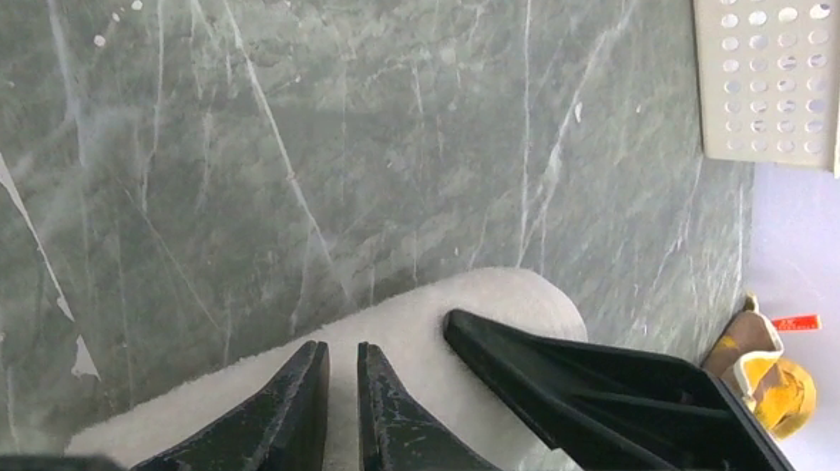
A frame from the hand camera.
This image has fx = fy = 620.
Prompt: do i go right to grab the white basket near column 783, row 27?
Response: yes

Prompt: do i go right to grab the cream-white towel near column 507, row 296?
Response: yes

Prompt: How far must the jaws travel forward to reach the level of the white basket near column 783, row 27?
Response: 26.6 centimetres along the approach axis.

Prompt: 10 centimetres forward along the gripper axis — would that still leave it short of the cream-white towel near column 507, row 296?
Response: no

